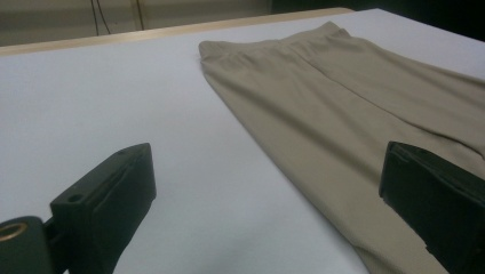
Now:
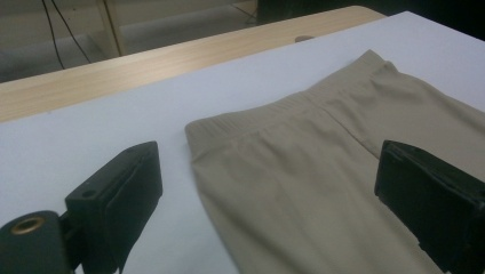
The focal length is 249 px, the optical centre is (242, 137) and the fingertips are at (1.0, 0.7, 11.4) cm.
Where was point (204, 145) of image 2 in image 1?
[209, 52]
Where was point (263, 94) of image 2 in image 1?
[250, 40]
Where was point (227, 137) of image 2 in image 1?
[223, 51]
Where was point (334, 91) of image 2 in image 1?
[297, 39]
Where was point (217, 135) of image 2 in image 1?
[217, 49]
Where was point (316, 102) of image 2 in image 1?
[283, 43]
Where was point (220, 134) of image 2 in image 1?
[219, 49]
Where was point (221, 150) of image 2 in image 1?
[219, 57]
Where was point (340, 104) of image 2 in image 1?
[299, 44]
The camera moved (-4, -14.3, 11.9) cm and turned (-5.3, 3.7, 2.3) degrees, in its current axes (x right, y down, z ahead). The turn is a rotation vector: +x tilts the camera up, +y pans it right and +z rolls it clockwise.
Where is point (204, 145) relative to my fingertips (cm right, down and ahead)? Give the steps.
Same point in image 1: (209, 52)
Lens distortion: small
Corrected for the turn = (209, 52) rotated by (5.3, -3.7, -2.3) degrees = (187, 26)
Shift in y = 26 - 145 = -119 px
Pixels from centre = 26 - 137 = -111 px
Depth = (focal length × move down - pixels from centre × move ahead) / shift = (249 × (-14.3) - (-111) × 11.9) / (-119) = (-3560.7 - (-1320.9)) / (-119) = -2239.8 / (-119) = 18.8 cm
Right of the camera = (x - centre x) × depth / focal length = (204 - 242) × 18.8 / 249 = -2.9 cm
Down from the camera = (y - centre y) × depth / focal length = (145 - 137) × 18.8 / 249 = 0.6 cm
From the fingertips = (right, down, depth) - fingertips = (-2.9, 0.6, 18.8) - (1.0, 0.7, 11.4) = (-3.9, -0.1, 7.4) cm
If I closed now, would that point be between the fingertips? no
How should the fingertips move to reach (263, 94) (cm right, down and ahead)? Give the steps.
Same point in image 1: (250, 40)
Lens distortion: small
Corrected for the turn = (250, 40) rotated by (5.3, -3.7, -2.3) degrees = (229, 12)
Shift in y = 12 - 94 = -82 px
Pixels from centre = 12 - 137 = -125 px
Depth = (focal length × move down - pixels from centre × move ahead) / shift = (249 × (-14.3) - (-125) × 11.9) / (-82) = (-3560.7 - (-1487.5)) / (-82) = -2073.2 / (-82) = 25.3 cm
Right of the camera = (x - centre x) × depth / focal length = (263 - 242) × 25.3 / 249 = 2.1 cm
Down from the camera = (y - centre y) × depth / focal length = (94 - 137) × 25.3 / 249 = -4.4 cm
From the fingertips = (right, down, depth) - fingertips = (2.1, -4.4, 25.3) - (1.0, 0.7, 11.4) = (1.1, -5.1, 13.9) cm
If I closed now, would that point be between the fingertips? no
